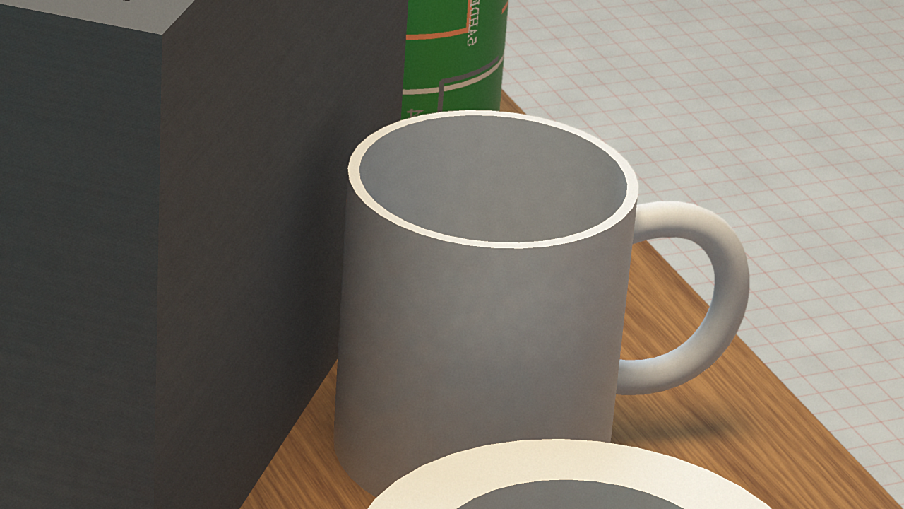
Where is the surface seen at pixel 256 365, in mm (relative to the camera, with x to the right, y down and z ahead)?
(-52, 30, 772)

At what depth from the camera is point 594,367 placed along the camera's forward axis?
776 millimetres

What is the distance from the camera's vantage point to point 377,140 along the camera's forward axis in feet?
2.593

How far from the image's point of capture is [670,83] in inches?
109.29

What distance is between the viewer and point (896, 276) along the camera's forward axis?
8.123 ft

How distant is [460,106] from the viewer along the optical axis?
36.52 inches

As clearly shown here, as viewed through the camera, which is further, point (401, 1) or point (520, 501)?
point (401, 1)

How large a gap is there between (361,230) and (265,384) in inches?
2.11

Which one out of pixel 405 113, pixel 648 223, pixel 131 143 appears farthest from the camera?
pixel 405 113

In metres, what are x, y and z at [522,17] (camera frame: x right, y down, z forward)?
(0.070, -0.237, 2.886)

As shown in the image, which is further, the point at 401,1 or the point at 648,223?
the point at 401,1

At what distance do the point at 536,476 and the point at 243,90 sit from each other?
0.121 meters

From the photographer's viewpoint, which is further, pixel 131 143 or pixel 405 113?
pixel 405 113

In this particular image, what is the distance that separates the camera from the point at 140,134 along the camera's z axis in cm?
66.0

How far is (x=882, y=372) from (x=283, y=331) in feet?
5.241

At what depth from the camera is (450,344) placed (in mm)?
758

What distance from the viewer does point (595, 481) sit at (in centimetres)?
72.1

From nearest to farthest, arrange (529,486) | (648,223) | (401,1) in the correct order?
(529,486) < (648,223) < (401,1)

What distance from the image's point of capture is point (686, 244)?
2501 millimetres

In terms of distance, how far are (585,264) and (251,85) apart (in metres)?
0.102

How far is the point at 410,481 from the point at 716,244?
12.8 cm

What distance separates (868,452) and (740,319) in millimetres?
1449

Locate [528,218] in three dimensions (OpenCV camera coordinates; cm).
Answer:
(2.2, -1.0, 82.1)
